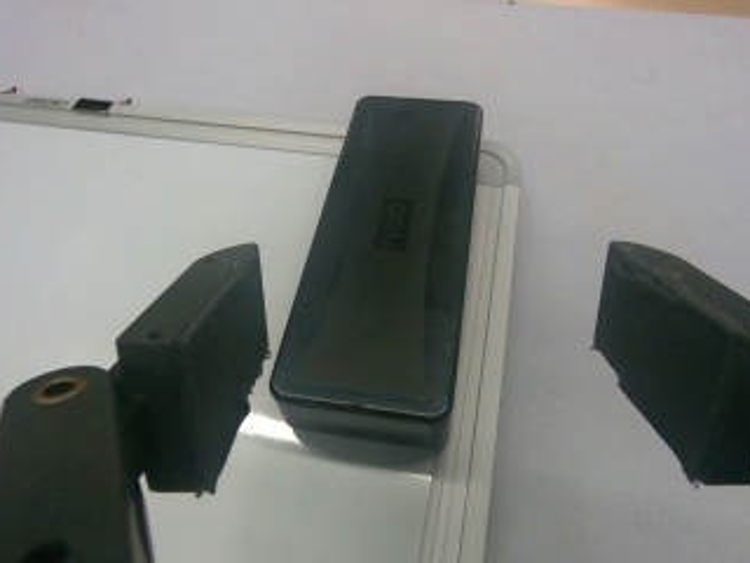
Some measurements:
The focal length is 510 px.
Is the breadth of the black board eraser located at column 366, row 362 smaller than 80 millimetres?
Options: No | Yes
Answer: Yes
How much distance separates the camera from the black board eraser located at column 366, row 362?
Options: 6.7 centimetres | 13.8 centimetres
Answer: 13.8 centimetres
